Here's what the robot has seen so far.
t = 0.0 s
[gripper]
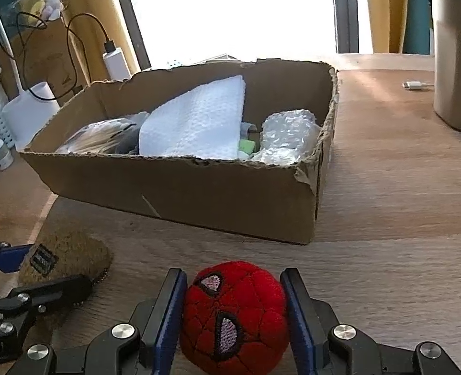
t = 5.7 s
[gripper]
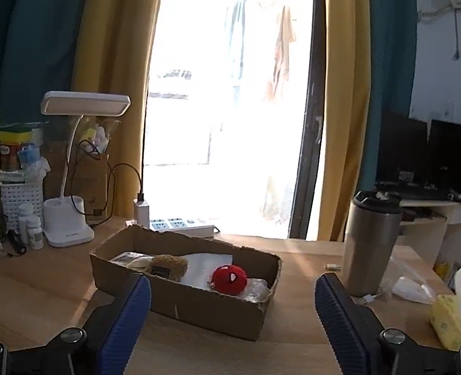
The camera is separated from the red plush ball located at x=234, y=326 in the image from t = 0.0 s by 92 millimeters.
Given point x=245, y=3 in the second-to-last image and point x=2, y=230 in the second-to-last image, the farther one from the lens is point x=245, y=3 in the second-to-last image.
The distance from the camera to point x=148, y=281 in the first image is 176 millimeters.
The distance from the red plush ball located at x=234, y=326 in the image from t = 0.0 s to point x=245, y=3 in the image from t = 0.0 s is 1237 millimeters.
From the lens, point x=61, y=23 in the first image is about 376 millimeters away.
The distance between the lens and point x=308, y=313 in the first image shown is 86 millimeters.
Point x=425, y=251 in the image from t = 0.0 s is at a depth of 146 millimeters.
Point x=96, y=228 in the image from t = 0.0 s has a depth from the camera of 223 millimeters.
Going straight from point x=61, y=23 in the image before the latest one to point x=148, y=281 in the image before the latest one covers 450 millimeters.
